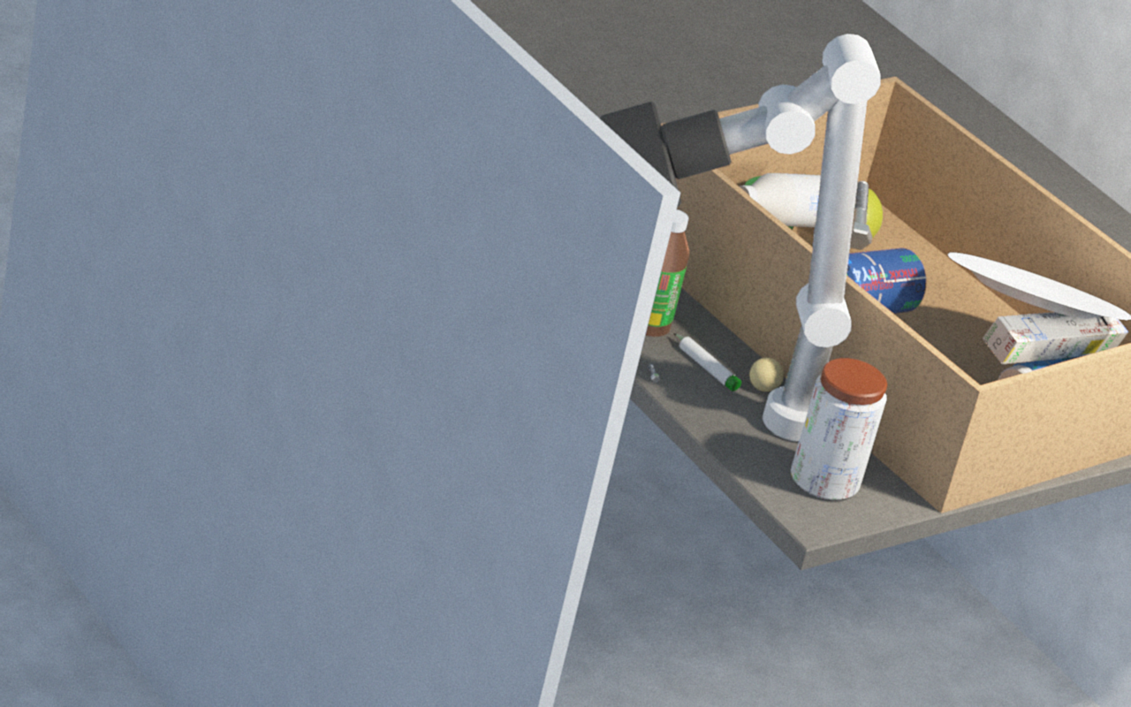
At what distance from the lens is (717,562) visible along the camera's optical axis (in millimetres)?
4668

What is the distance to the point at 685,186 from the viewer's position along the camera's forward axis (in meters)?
3.91

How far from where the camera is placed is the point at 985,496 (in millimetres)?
3692

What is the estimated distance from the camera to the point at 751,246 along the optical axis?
12.568 feet

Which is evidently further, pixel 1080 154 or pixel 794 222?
pixel 1080 154

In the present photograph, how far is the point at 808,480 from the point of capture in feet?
11.88

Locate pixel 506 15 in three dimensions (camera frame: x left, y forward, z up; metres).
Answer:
(0.082, 4.466, 0.470)

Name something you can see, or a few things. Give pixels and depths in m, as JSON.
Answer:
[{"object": "bolt", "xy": [860, 218], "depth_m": 4.004}, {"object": "plate", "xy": [1038, 290], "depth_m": 3.877}]

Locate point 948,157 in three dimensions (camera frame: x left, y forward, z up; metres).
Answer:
(-0.489, 4.100, 0.250)

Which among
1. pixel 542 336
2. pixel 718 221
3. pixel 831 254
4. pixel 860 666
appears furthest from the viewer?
pixel 860 666

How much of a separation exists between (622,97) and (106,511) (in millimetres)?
883

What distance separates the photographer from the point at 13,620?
4255 mm

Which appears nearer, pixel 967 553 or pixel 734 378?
pixel 734 378

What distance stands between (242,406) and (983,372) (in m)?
0.90

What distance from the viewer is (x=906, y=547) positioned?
188.65 inches

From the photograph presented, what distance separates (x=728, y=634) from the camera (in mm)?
4530

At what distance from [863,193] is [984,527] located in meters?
0.83

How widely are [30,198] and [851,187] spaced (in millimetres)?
1243
